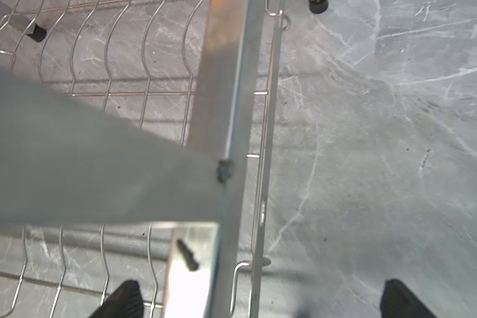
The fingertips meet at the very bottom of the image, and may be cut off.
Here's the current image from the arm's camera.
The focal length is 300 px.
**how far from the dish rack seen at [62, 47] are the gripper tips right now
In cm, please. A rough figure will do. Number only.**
34

